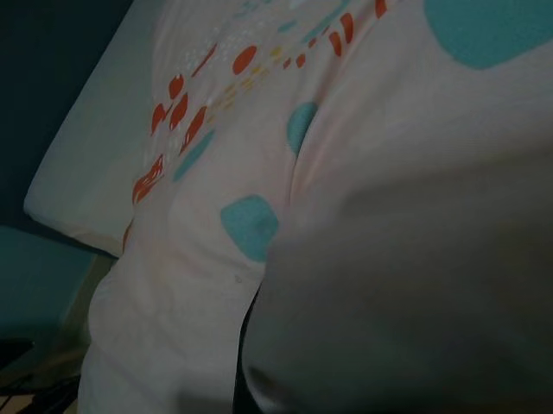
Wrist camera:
Input: For my depth test, please say which of the dotted pillow fabric near (260, 198) and the point at (207, 113) is the farther object.
Output: point at (207, 113)
Input: Find the real distance, not the image one, between the point at (207, 113) and the dotted pillow fabric near (260, 198). Use cm. A rough figure will do.
Output: 10
Input: Could you estimate how far the point at (344, 326) is from the camera, in cm? A rough figure will do.
Output: 8
Input: Estimate depth: the point at (183, 296). Use cm. A rough figure will do.
Output: 12
